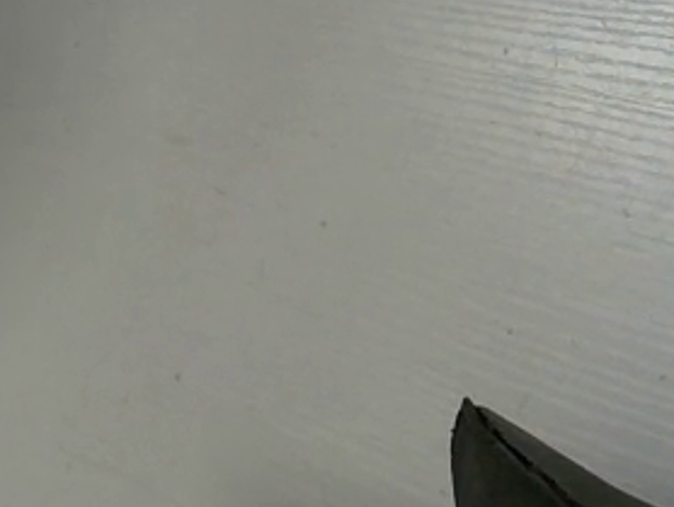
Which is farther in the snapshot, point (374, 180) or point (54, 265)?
point (54, 265)

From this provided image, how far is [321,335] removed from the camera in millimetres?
290

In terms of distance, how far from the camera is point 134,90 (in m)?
0.32

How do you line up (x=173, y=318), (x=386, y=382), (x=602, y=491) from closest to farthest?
(x=602, y=491) < (x=386, y=382) < (x=173, y=318)

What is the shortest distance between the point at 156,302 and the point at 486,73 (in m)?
0.13

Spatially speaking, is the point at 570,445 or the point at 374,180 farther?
the point at 374,180

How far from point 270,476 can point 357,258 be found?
0.243ft

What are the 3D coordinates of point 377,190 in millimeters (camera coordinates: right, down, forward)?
(11, -18, 286)

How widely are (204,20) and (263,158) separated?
0.05 meters

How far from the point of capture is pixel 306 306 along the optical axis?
11.53 inches

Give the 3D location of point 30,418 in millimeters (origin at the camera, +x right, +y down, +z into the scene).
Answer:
(-113, 60, 337)

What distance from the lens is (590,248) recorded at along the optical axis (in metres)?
0.26

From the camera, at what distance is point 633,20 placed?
25.9 centimetres

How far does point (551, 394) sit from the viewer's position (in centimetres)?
26.2

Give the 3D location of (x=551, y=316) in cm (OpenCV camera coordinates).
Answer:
(5.7, 1.7, 26.3)

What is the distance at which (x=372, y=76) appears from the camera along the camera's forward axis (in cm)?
28.8

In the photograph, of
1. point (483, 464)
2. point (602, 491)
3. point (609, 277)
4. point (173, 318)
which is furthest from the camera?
point (173, 318)

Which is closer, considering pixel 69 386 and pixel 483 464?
pixel 483 464

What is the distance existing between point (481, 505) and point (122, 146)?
225mm

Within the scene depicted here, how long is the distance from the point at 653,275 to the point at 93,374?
0.606 feet

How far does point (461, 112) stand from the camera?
27.6 centimetres

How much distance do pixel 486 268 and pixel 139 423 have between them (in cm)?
12.9

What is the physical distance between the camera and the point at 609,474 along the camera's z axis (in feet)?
0.84
